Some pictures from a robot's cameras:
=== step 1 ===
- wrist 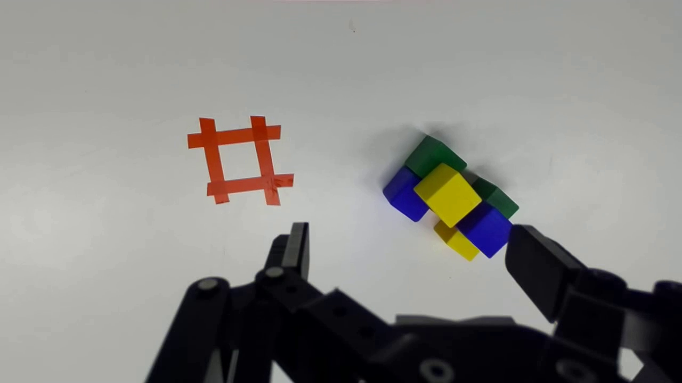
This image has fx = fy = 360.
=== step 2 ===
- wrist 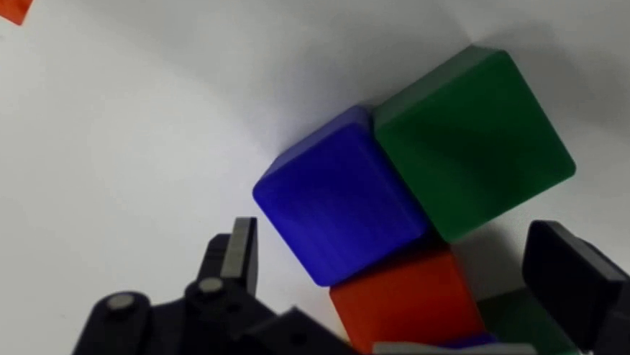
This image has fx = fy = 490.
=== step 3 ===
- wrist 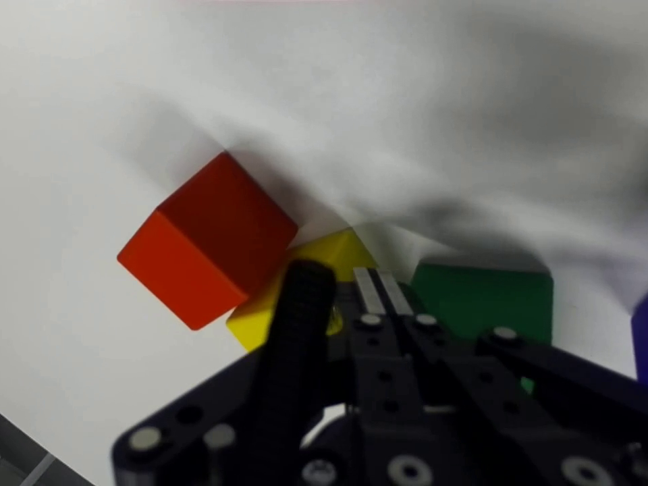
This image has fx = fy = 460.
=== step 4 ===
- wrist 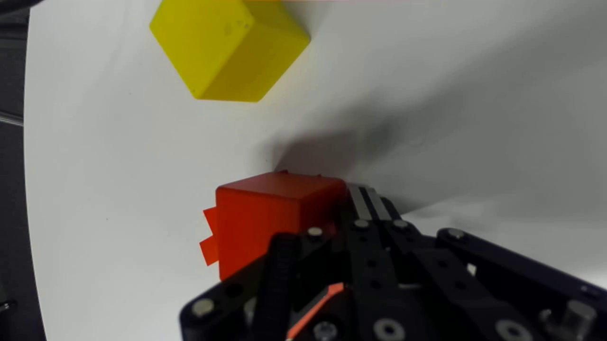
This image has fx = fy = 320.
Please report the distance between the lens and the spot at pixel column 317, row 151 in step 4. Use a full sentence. Seen from the camera, the spot at pixel column 317, row 151 in step 4 lies at a depth of 18.3 centimetres.
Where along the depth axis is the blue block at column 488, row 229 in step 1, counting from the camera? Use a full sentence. Measured from the camera, the blue block at column 488, row 229 in step 1 is 43.8 centimetres away.
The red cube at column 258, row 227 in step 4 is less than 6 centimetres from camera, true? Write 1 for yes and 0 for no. 0
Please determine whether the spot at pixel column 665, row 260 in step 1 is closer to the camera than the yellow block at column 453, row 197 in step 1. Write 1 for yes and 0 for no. 0
